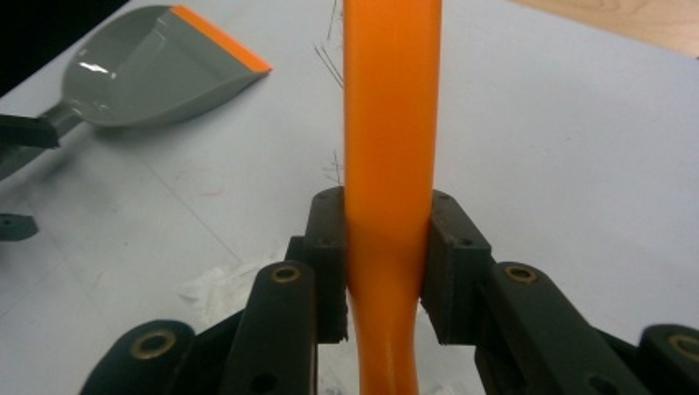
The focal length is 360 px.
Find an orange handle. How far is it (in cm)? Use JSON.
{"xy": [391, 27], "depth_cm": 7.7}
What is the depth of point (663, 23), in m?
0.28
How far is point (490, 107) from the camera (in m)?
0.26
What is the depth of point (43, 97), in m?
0.37
